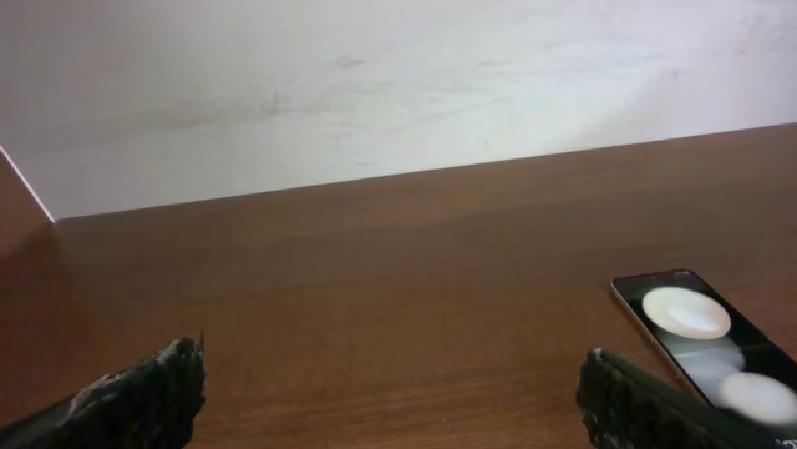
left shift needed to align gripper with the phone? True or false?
False.
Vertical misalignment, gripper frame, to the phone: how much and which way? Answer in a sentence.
Move 0.13 m down.
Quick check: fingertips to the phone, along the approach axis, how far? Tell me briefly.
0.13 m in the pointing direction.
